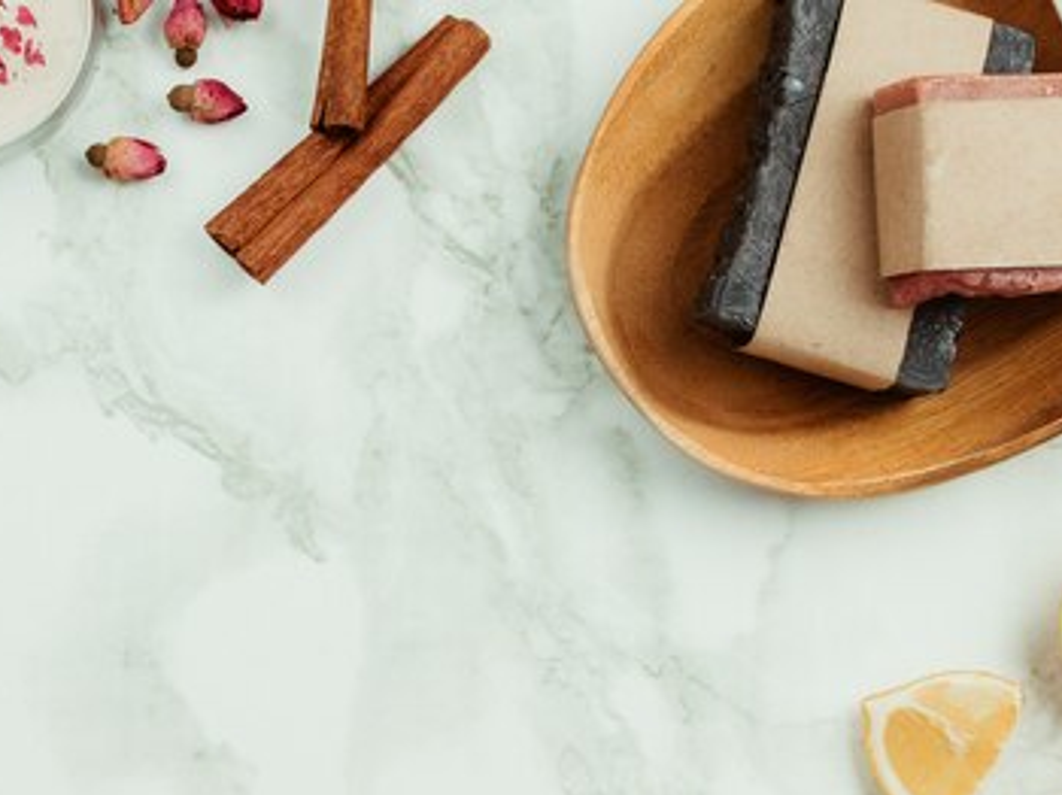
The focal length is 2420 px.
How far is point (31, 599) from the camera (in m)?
0.668
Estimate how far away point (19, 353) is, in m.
0.666
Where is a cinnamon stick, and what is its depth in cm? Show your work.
Pixel: (347, 156)
Endpoints: (235, 256), (480, 28)
Size in the image = √((480 − 235)² + (256 − 28)²) = 335 px
Real size ≈ 8.9 cm
Depth = focal length × real size / size in the image = 2420 × 8.9 / 335 = 64.3 cm
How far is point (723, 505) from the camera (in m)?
0.669
